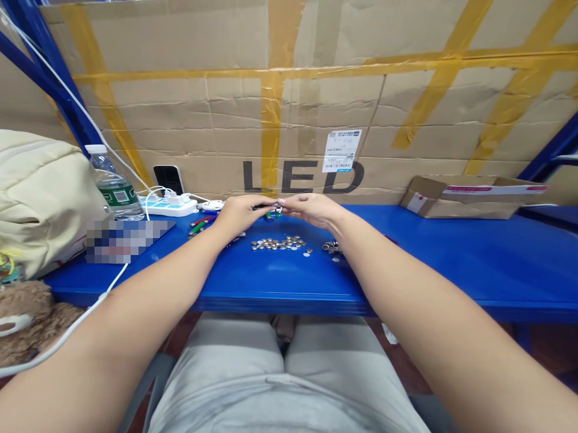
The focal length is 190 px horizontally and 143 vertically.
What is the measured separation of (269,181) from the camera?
545 millimetres

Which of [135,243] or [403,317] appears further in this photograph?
[135,243]

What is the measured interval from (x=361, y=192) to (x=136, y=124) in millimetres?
635

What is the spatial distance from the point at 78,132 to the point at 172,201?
299 millimetres

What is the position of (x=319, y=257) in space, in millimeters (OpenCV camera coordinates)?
(50, 96, 345)

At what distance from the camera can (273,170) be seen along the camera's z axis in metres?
0.527

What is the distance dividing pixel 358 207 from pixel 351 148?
25.1 cm

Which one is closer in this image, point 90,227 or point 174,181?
point 90,227

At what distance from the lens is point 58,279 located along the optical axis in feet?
0.725

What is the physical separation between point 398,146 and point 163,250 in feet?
2.015

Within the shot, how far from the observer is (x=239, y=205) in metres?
0.300

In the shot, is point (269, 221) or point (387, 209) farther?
point (387, 209)

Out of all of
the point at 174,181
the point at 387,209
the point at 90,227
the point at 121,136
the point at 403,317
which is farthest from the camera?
the point at 387,209

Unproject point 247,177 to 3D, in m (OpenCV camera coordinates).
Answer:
(-0.121, -0.149, 0.533)

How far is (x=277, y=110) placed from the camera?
0.434m

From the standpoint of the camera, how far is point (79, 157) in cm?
27.5

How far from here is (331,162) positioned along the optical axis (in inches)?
20.96

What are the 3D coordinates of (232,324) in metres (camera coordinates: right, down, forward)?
(-0.130, 0.328, 0.415)

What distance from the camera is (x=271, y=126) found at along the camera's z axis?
453 millimetres

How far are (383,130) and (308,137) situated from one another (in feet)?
0.552

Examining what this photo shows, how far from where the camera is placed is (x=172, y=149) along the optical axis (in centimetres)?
45.0

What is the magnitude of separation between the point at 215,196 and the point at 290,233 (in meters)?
0.300

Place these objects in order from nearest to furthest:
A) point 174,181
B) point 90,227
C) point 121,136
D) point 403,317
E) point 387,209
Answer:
point 403,317, point 90,227, point 121,136, point 174,181, point 387,209
